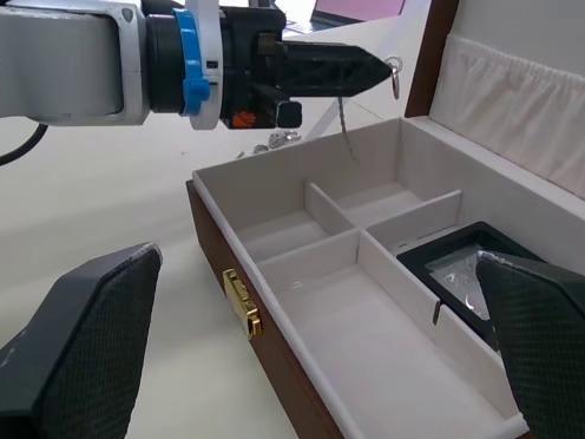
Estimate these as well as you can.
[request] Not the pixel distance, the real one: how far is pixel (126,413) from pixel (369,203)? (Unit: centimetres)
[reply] 27.7cm
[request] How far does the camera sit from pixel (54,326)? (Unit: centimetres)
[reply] 6.4cm
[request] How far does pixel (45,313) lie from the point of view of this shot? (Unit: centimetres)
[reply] 6.7cm
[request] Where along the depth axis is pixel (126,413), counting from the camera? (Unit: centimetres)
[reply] 8.0cm
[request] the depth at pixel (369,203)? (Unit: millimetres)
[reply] 339mm
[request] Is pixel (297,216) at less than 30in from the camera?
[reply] Yes
